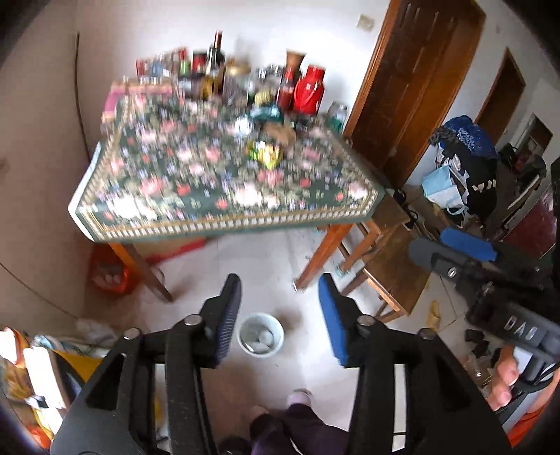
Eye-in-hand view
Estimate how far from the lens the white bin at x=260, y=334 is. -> 0.891 m
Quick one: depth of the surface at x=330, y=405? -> 0.726 m
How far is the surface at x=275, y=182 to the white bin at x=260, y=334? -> 0.735 m
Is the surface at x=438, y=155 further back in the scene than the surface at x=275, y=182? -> yes
